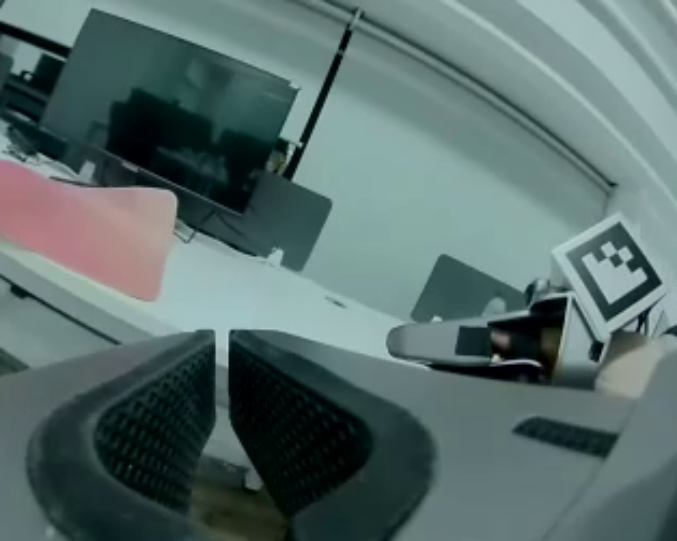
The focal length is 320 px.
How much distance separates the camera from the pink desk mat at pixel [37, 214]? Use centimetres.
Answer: 36.0
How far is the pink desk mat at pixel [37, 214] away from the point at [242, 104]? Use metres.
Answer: 0.516
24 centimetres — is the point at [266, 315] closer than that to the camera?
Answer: No.
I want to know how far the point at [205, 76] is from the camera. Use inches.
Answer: 24.8
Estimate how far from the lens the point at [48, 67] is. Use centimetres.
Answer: 80.4
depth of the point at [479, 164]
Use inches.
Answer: 56.7
